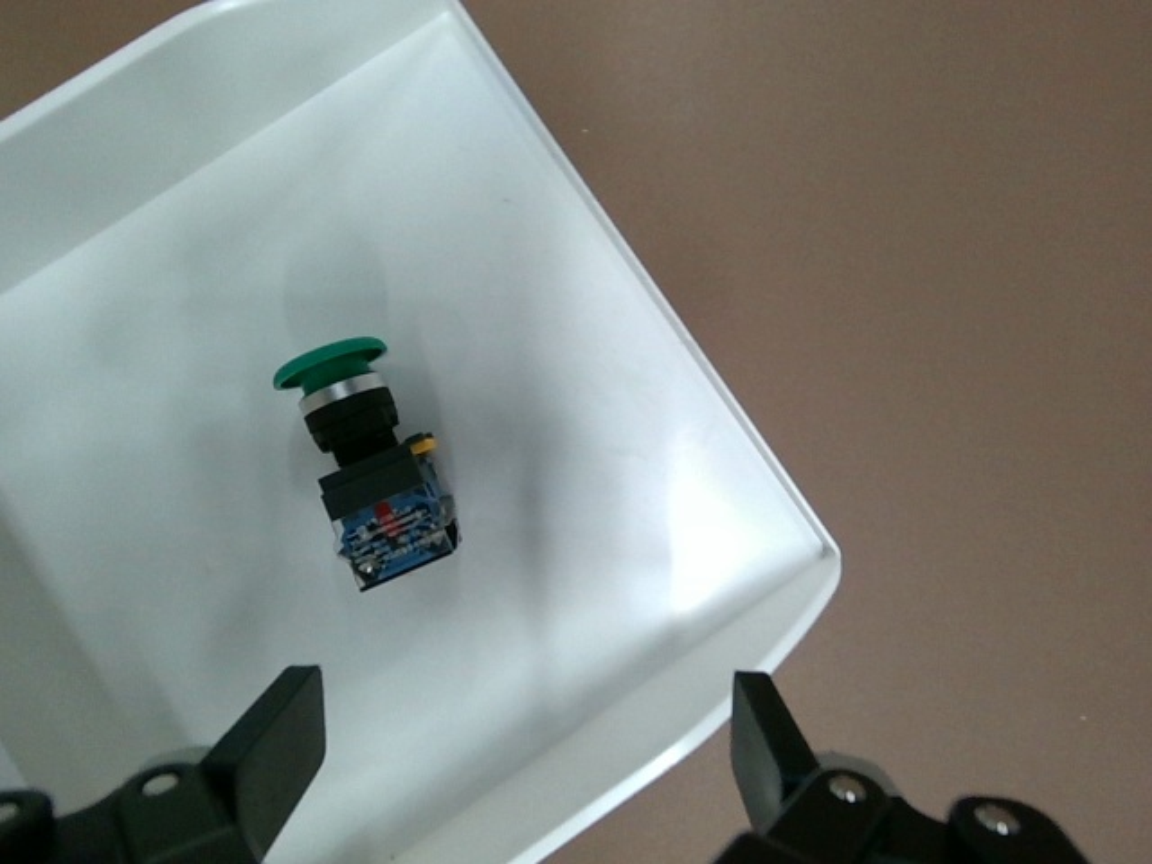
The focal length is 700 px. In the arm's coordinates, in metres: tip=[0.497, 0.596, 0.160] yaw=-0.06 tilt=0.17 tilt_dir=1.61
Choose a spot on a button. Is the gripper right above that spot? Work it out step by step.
Button: pixel (364, 465)
Spot straight below the gripper: (554, 610)
Error right in the image ≈ -0.059 m
Error up in the image ≈ 0.054 m
Image right, in the arm's axes = (cos(yaw), sin(yaw)) = (cos(-0.06), sin(-0.06)) = (0.998, -0.060)
Image up, in the arm's axes = (-sin(yaw), cos(yaw)) = (0.060, 0.998)
Move = error right * image right + error up * image up = -0.059 * (0.998, -0.060) + 0.054 * (0.060, 0.998) = (-0.056, 0.057) m
Goal = tip + move = (0.497, 0.596) + (-0.056, 0.057) = (0.441, 0.653) m
Distance to move = sqrt((-0.056)^2 + 0.057^2) = 0.080 m
Lined up (within 0.02 m)? 0.080 >= 0.02, so no
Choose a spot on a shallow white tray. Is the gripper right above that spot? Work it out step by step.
Shallow white tray: pixel (594, 414)
Spot straight below the gripper: (554, 610)
Error right in the image ≈ 0.016 m
Error up in the image ≈ 0.072 m
Image right, in the arm's axes = (cos(yaw), sin(yaw)) = (cos(-0.06), sin(-0.06)) = (0.998, -0.060)
Image up, in the arm's axes = (-sin(yaw), cos(yaw)) = (0.060, 0.998)
Move = error right * image right + error up * image up = 0.016 * (0.998, -0.060) + 0.072 * (0.060, 0.998) = (0.020, 0.071) m
Goal = tip + move = (0.497, 0.596) + (0.020, 0.071) = (0.517, 0.667) m
Distance to move = sqrt(0.020^2 + 0.071^2) = 0.074 m
Lined up (within 0.02 m)? 0.074 >= 0.02, so no
